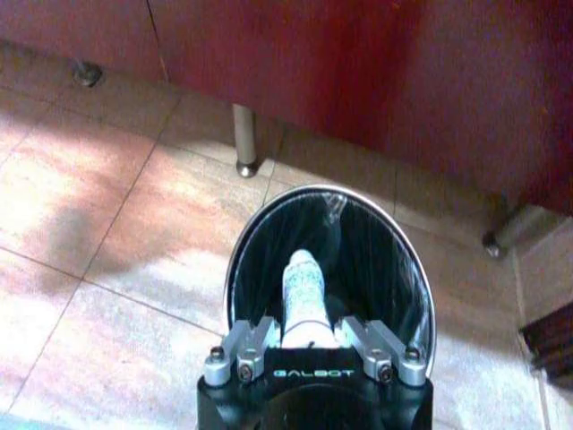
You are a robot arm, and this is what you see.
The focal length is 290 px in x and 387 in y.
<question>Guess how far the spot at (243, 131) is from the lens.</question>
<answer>Depth: 64.5 centimetres.</answer>
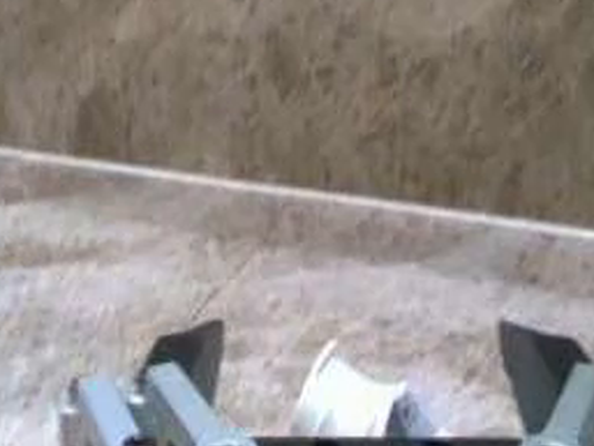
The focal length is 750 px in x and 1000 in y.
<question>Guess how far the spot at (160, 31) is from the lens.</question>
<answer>Depth: 42.5 centimetres.</answer>
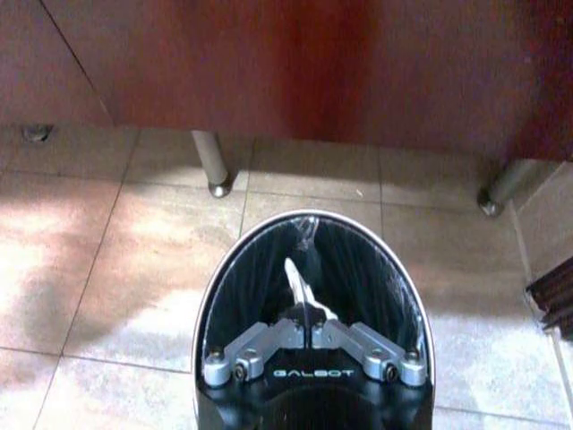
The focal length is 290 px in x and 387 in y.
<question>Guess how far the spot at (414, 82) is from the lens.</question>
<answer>Depth: 38.8 centimetres.</answer>
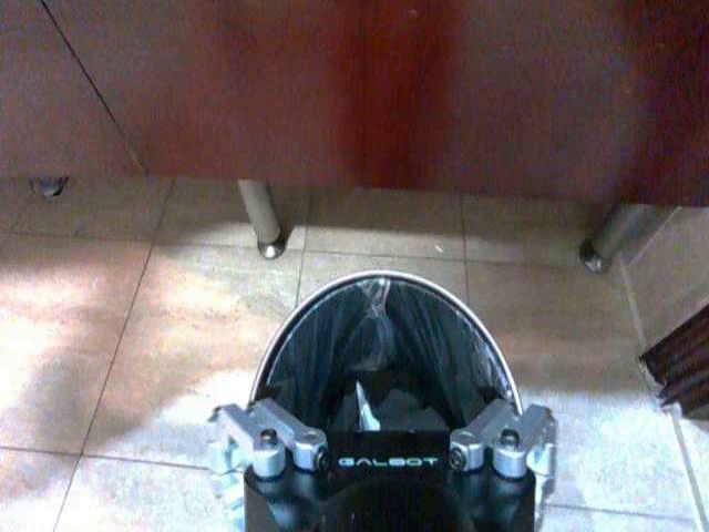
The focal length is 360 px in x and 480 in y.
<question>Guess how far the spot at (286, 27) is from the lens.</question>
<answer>Depth: 36.5 centimetres.</answer>
